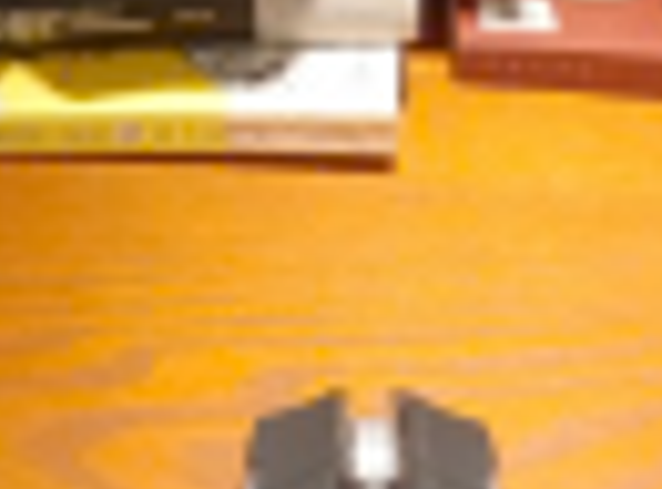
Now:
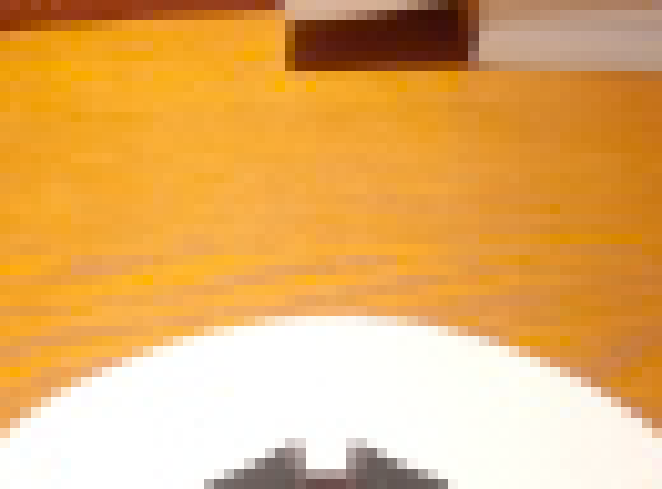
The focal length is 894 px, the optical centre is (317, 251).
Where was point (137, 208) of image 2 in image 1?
out of view
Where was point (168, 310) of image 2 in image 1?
out of view
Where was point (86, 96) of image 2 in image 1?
[650, 174]
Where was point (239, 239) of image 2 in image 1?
out of view
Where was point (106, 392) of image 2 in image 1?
out of view
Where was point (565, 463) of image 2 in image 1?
out of view
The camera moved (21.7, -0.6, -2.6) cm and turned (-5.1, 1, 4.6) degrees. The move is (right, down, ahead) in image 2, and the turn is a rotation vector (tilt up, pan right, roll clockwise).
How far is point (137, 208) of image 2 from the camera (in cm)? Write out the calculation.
Match in image 1: out of view, so can't triangulate
Estimated depth ≈ 31.1 cm
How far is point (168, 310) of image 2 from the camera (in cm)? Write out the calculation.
Match in image 1: out of view, so can't triangulate
Estimated depth ≈ 27.9 cm
